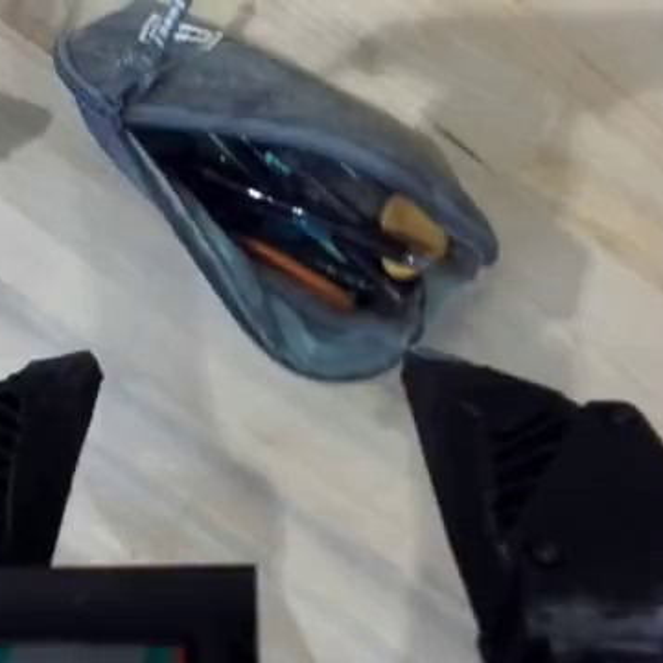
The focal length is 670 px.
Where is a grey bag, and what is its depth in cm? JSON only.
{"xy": [157, 74], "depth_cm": 28.5}
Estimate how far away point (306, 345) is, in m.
0.324
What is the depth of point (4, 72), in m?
0.388
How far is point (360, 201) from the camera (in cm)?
34.1
